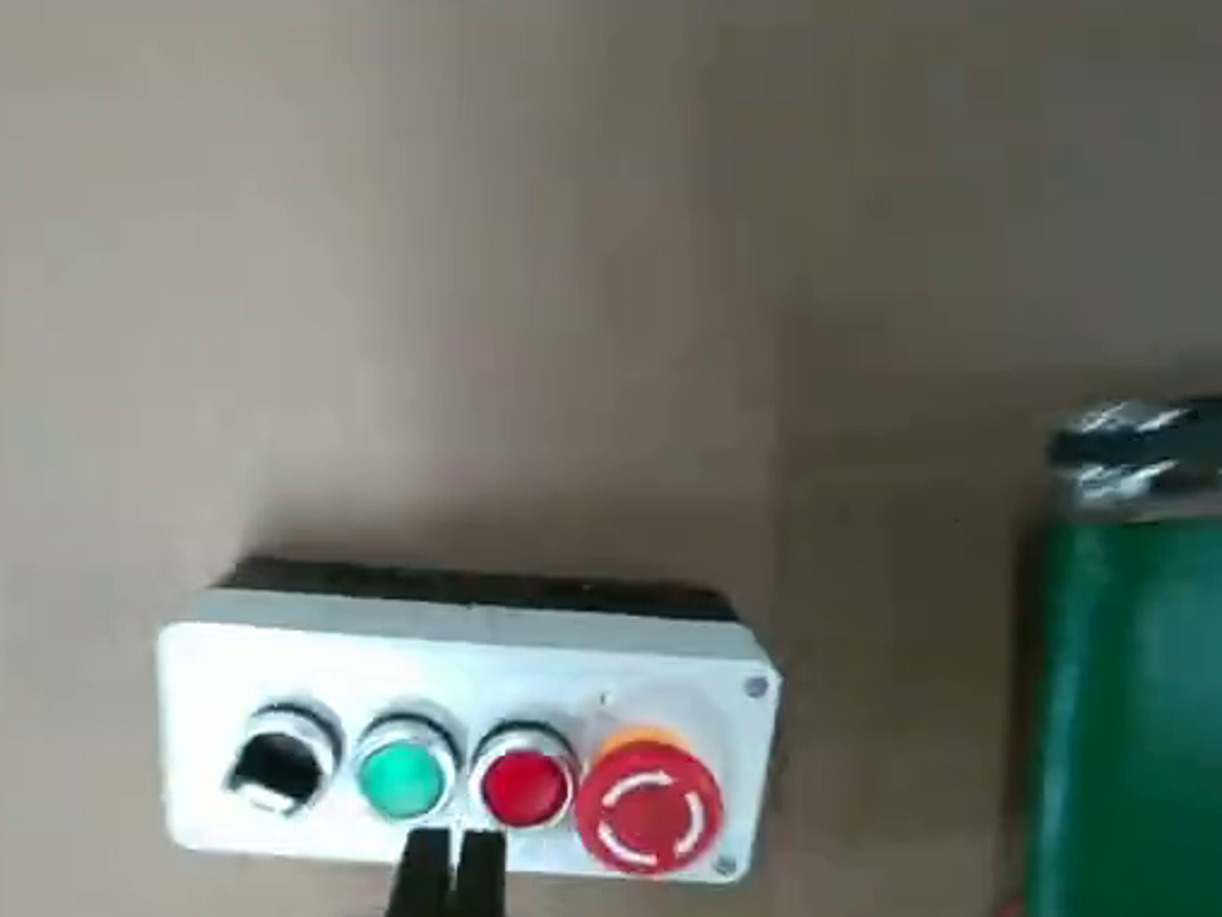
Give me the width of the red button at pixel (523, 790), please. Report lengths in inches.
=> Roughly 0.9 inches
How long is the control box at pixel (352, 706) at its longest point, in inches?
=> Roughly 6.7 inches
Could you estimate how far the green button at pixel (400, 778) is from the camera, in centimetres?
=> Roughly 25.2 centimetres
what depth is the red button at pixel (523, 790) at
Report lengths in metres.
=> Roughly 0.251 metres
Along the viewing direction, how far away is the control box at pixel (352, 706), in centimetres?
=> Roughly 25.7 centimetres
